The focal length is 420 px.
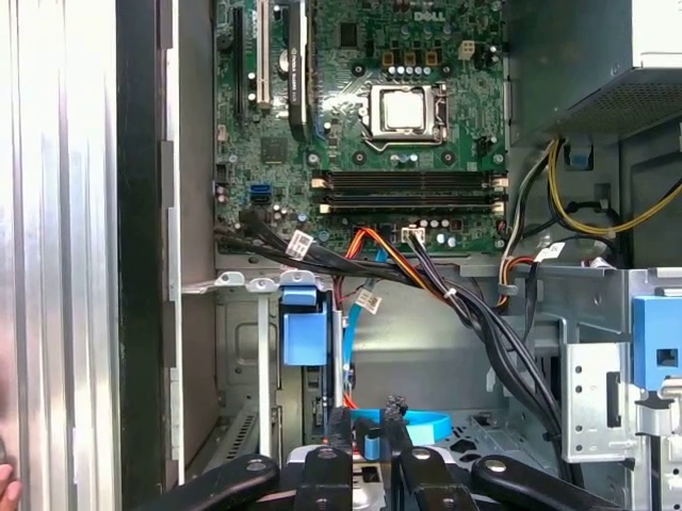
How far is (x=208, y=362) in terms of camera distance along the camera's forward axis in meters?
0.331

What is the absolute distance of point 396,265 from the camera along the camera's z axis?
31.2 cm

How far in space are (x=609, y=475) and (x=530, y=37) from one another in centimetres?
31.2

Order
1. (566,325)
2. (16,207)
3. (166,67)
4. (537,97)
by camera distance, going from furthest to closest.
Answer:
(16,207), (537,97), (566,325), (166,67)

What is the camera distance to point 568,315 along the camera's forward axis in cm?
26.8

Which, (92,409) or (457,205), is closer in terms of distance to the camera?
(457,205)

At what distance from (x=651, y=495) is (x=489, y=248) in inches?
7.74

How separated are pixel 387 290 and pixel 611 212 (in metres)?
0.210

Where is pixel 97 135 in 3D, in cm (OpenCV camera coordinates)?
(-21.3, -10.9, 36.4)

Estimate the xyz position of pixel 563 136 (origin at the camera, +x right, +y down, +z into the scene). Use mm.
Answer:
(180, -100, 339)

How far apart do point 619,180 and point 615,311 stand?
0.205m

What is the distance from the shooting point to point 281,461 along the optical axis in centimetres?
21.7

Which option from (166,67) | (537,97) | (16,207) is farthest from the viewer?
(16,207)

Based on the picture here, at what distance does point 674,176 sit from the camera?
0.312 m

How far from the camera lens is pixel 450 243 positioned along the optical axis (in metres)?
0.349

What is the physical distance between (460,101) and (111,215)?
0.317 m

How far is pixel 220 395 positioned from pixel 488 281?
25.2 centimetres

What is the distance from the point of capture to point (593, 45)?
251 mm

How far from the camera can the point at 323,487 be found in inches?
3.57

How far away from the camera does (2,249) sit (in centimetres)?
36.1

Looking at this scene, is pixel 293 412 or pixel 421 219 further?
pixel 421 219

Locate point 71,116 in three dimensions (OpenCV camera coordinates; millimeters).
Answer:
(-235, -126, 363)
